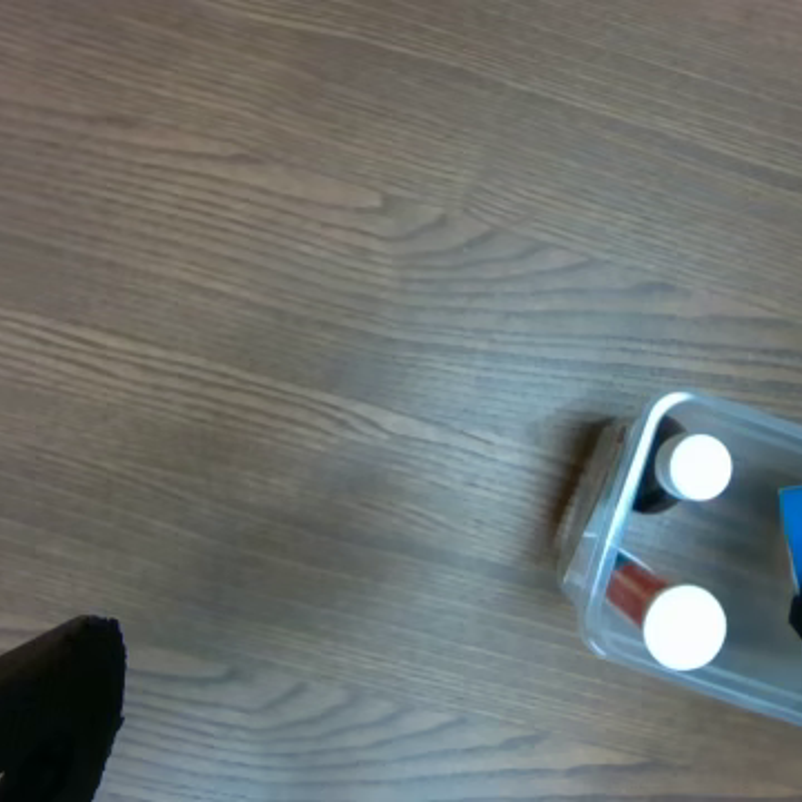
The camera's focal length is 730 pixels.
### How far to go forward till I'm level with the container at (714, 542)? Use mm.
288 mm

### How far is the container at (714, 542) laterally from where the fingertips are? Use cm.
Right by 15.0 cm

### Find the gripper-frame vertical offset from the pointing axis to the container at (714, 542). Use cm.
Down by 19.7 cm

